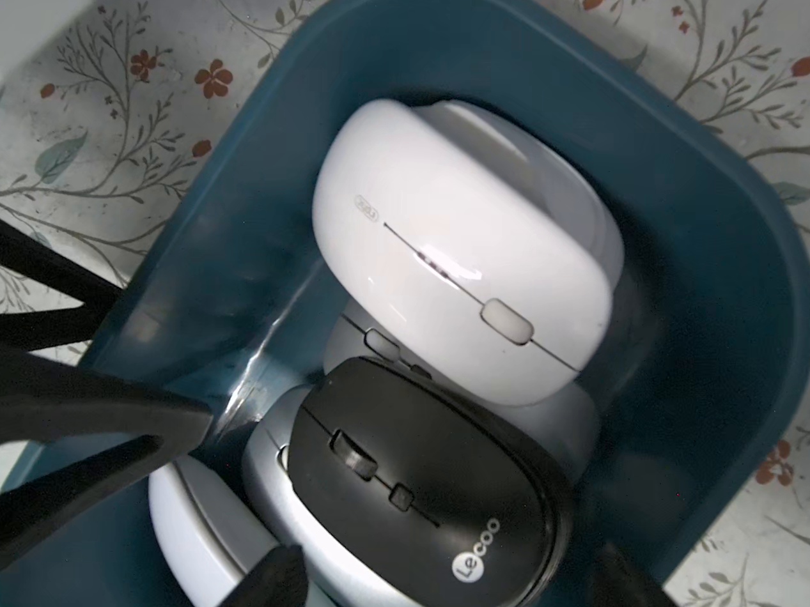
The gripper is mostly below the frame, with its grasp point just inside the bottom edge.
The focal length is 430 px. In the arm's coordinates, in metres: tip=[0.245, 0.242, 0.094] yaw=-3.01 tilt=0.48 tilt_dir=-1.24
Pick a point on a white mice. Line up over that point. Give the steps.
White mice: at (447, 248)
Spot straight below the gripper: (470, 505)
Gap right in the image: about -0.007 m
Gap up in the image: about 0.072 m
Image right, in the arm's axes = (cos(yaw), sin(yaw)) = (cos(-3.01), sin(-3.01)) = (-0.991, -0.131)
Image up, in the arm's axes = (-sin(yaw), cos(yaw)) = (0.131, -0.991)
Move = gap right * image right + gap up * image up = -0.007 * (-0.991, -0.131) + 0.072 * (0.131, -0.991) = (0.016, -0.070) m
New position = tip + move = (0.245, 0.242) + (0.016, -0.070) = (0.261, 0.172) m
Distance to move = sqrt(0.016^2 + (-0.070)^2) = 0.072 m
Lined up already (within 0.02 m)? 0.072 >= 0.02, so no
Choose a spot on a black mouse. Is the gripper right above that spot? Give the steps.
Black mouse: at (434, 490)
Spot straight below the gripper: (470, 505)
Gap right in the image: about -0.012 m
Gap up in the image: about 0.004 m
Image right, in the arm's axes = (cos(yaw), sin(yaw)) = (cos(-3.01), sin(-3.01)) = (-0.991, -0.131)
Image up, in the arm's axes = (-sin(yaw), cos(yaw)) = (0.131, -0.991)
Move = gap right * image right + gap up * image up = -0.012 * (-0.991, -0.131) + 0.004 * (0.131, -0.991) = (0.012, -0.002) m
New position = tip + move = (0.245, 0.242) + (0.012, -0.002) = (0.257, 0.240) m
Distance to move = sqrt(0.012^2 + (-0.002)^2) = 0.012 m
Lined up (within 0.02 m)? 0.012 < 0.02, so yes
